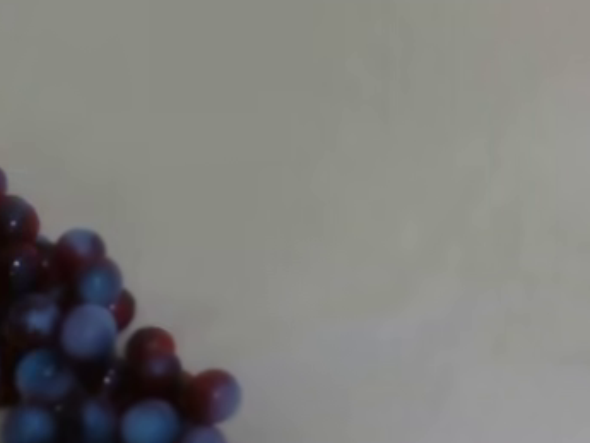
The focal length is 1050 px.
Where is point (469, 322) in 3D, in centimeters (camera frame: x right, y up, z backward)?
(6.9, -4.0, -41.2)

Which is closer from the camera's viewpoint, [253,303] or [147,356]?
[147,356]

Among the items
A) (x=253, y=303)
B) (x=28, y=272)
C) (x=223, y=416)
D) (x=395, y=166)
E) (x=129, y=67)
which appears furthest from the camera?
(x=129, y=67)

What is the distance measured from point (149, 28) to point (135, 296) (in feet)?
0.49

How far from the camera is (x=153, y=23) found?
51.6 cm

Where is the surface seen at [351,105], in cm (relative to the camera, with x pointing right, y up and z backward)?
(2.6, 5.3, -47.8)

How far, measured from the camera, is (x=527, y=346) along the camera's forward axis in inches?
15.91

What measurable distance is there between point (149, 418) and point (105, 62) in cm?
21.5

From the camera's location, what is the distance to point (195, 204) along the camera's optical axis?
45.3cm

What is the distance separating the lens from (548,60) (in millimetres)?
486

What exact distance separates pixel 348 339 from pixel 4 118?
0.633 feet

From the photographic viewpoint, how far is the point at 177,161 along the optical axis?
46.7 centimetres

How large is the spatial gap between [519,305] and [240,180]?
0.433 ft

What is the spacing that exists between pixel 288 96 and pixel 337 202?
0.07 m

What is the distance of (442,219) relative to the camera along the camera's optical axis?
44.0 centimetres

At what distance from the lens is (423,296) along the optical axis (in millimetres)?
420

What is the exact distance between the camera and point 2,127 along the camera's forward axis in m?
0.48

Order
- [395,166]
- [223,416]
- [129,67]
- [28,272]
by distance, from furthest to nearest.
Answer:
[129,67], [395,166], [28,272], [223,416]

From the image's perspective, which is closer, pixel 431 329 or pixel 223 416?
pixel 223 416

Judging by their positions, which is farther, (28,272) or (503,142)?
(503,142)

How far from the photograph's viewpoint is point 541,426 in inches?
15.17

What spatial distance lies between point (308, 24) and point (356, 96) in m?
0.05

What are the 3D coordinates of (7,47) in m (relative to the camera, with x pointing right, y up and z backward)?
(-0.135, 0.083, -0.513)
